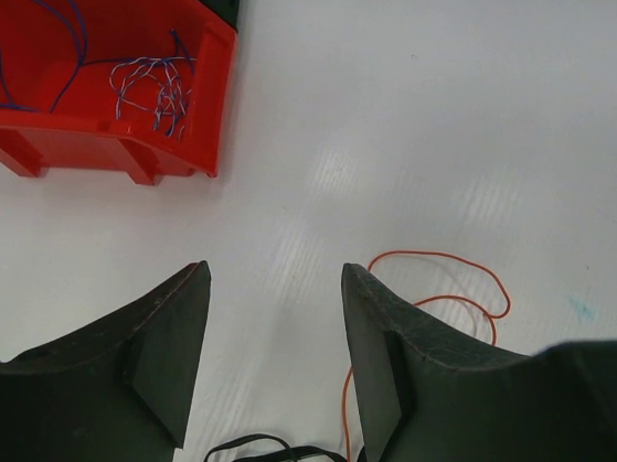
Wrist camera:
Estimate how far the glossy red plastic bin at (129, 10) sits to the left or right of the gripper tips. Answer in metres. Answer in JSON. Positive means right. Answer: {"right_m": -0.107}
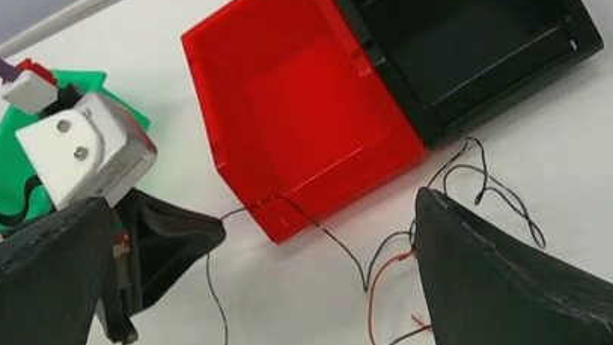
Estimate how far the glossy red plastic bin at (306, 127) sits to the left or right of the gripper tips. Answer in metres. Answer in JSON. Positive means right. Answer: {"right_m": 0.026}
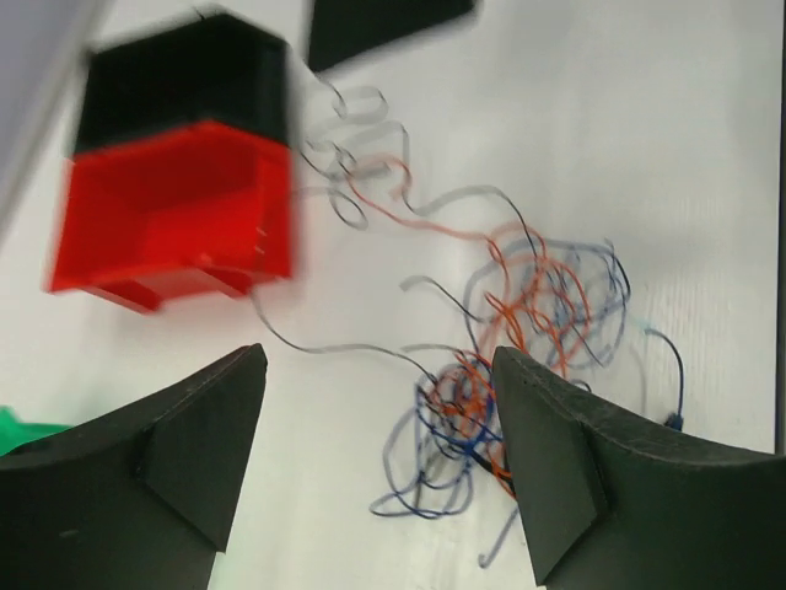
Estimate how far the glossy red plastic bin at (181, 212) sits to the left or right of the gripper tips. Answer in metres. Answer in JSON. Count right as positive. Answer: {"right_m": -0.196}
